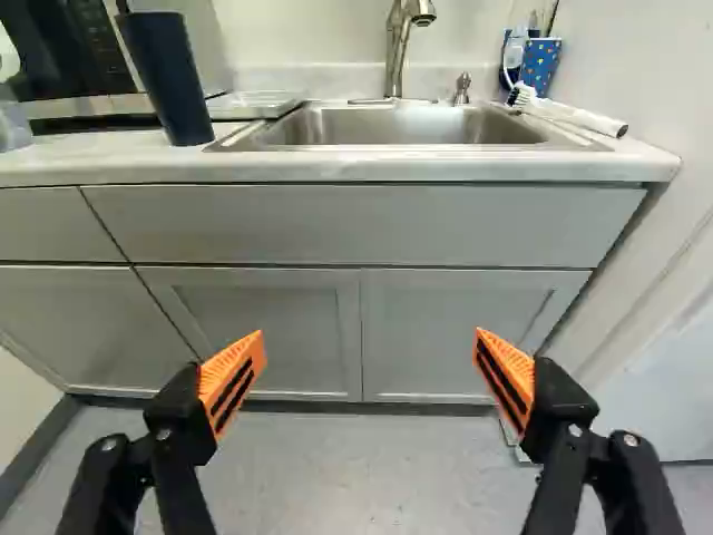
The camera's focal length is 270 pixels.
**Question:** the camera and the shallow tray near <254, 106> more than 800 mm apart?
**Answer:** No.

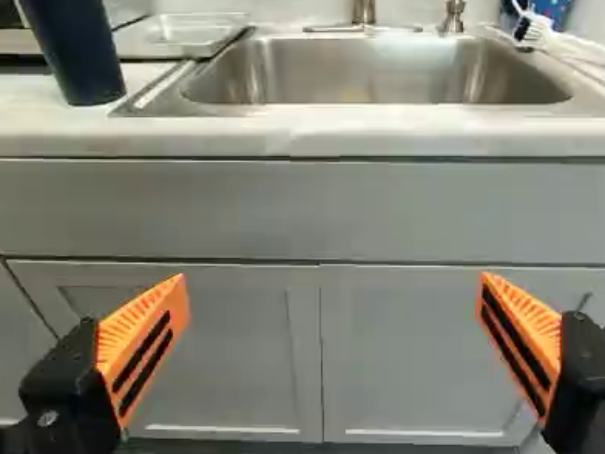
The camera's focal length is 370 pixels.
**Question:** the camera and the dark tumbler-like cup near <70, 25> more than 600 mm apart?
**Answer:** No.

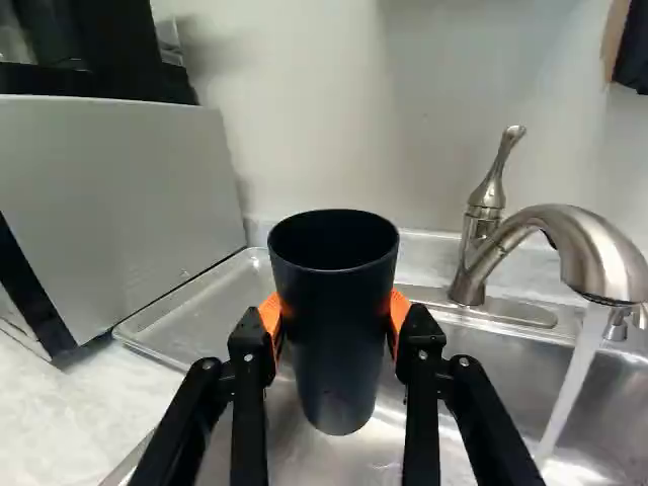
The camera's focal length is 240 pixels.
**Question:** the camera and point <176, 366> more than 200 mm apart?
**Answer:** Yes.

